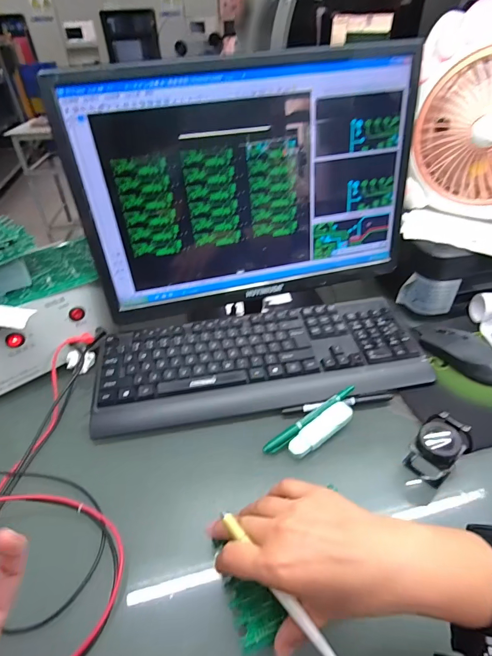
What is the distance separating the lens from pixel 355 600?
0.231 meters

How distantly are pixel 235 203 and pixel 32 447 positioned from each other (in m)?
0.388

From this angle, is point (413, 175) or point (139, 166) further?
point (413, 175)

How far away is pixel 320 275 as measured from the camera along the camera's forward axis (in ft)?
1.835

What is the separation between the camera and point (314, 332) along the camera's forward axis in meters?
0.523

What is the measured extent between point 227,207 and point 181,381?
23.4 cm

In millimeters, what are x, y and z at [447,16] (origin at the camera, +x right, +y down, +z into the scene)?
(271, -420, 491)

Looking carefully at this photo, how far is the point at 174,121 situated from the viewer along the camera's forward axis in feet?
3.184

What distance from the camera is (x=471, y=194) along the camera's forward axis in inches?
21.73

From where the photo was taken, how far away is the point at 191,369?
0.480 m

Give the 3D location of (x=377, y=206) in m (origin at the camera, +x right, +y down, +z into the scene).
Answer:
(0.190, -0.176, 0.527)

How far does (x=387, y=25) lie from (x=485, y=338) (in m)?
2.408

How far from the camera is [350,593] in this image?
0.232 metres

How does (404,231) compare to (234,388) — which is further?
(404,231)

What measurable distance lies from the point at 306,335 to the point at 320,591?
0.327 m

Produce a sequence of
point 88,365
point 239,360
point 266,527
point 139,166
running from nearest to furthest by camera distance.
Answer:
point 266,527 < point 139,166 < point 239,360 < point 88,365

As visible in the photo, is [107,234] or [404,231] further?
[404,231]

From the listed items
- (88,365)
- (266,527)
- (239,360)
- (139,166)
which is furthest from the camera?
(88,365)

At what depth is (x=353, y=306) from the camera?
1.848 feet

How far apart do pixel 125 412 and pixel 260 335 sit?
20.6cm

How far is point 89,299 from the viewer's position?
51.6 cm

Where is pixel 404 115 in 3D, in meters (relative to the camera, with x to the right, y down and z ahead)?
(0.206, -0.276, 0.473)

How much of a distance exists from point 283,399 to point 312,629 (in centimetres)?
23.8
